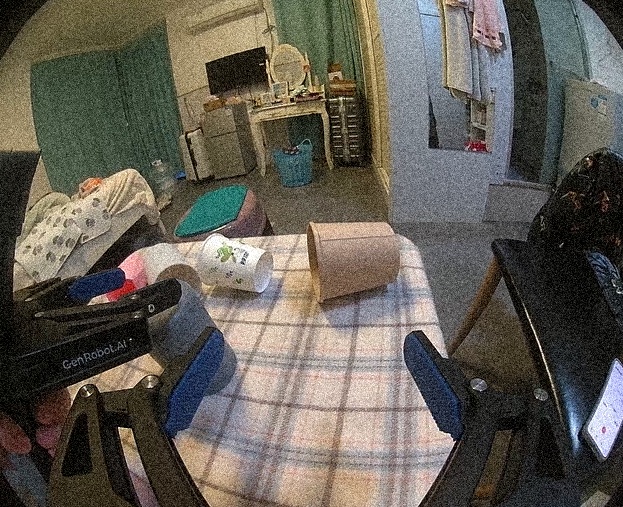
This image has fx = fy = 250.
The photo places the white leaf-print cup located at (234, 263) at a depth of 0.29 m.
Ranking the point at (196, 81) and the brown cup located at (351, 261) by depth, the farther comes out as the point at (196, 81).
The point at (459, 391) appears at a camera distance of 0.06 m.
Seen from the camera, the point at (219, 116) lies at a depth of 2.23 m.
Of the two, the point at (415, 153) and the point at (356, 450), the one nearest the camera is the point at (356, 450).
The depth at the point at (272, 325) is 0.27 m.
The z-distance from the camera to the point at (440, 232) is 1.30 m.
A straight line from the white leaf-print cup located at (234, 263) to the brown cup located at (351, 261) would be 0.14 m long.
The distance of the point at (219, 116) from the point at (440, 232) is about 2.36 m.
